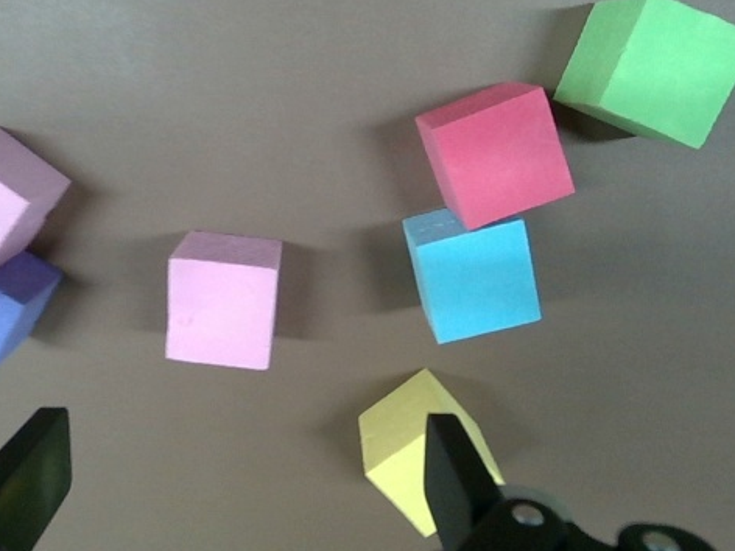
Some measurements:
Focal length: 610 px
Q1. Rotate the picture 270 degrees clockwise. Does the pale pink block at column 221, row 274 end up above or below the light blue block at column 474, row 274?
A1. below

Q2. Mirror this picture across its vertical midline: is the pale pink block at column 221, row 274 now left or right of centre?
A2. right

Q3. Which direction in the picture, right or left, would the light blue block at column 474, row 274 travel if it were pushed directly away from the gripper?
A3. right

